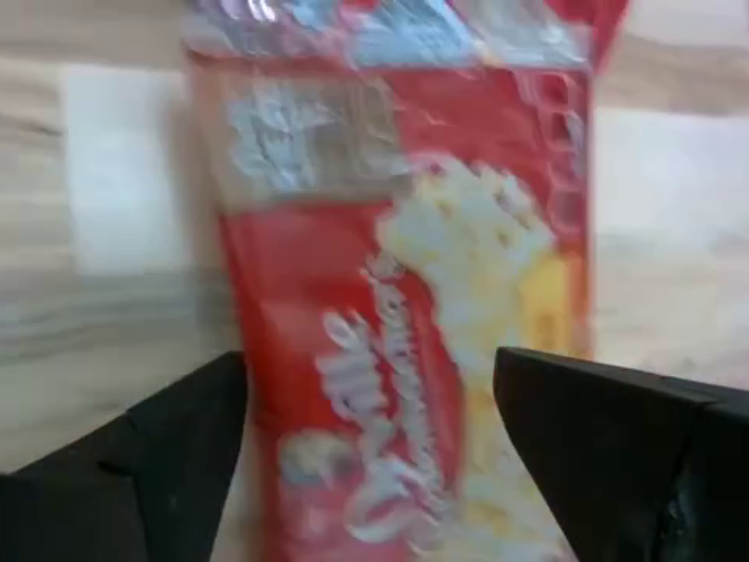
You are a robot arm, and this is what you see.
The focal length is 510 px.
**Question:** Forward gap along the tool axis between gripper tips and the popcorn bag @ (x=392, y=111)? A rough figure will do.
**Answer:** 3 cm.

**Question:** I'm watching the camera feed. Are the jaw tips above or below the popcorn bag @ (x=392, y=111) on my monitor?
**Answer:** Below.

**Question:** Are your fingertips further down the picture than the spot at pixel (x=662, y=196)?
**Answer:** Yes.

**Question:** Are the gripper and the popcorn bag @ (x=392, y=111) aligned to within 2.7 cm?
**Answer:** No.

